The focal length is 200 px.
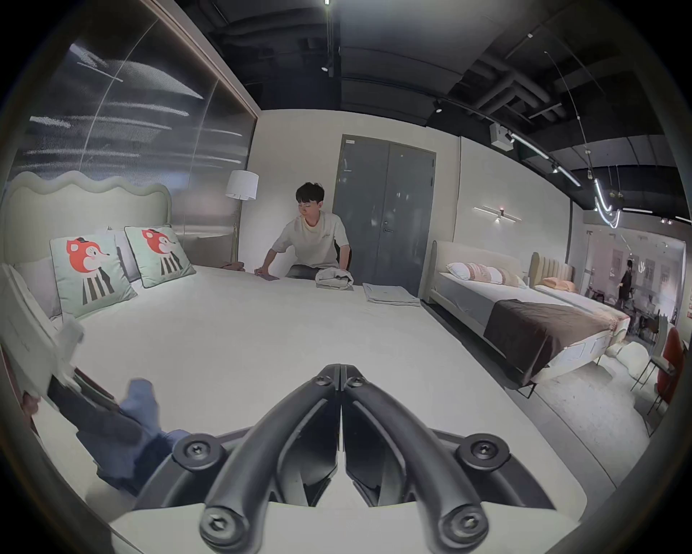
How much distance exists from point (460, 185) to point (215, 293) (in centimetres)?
335.9

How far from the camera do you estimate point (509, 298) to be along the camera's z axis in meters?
1.51

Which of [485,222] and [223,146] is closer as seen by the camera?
[223,146]

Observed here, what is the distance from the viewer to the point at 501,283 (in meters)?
2.35

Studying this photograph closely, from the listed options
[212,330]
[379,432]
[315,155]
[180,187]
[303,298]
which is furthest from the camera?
[315,155]

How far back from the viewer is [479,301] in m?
1.68

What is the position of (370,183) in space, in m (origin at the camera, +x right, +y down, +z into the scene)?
(0.341, -1.332, 2.677)

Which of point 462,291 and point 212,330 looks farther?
point 462,291

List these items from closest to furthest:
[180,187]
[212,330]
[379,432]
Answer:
[379,432]
[212,330]
[180,187]

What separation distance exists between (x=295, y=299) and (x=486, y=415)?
85.0 cm

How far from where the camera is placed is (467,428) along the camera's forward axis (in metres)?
0.29

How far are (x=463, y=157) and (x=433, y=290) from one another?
7.248ft

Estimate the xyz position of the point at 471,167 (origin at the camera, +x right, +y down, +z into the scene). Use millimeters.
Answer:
(2033, -1785, 2593)

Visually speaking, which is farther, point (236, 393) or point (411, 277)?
point (411, 277)

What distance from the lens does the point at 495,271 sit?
96.20 inches

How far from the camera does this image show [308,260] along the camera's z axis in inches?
62.67

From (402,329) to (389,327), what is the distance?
0.170ft

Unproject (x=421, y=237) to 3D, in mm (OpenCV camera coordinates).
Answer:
(1109, -606, 2862)

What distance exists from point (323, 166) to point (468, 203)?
2289mm

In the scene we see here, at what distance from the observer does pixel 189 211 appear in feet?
5.21

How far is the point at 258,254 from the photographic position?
2776 millimetres

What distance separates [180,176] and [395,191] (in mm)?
2641

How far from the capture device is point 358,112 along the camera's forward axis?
2.42 metres
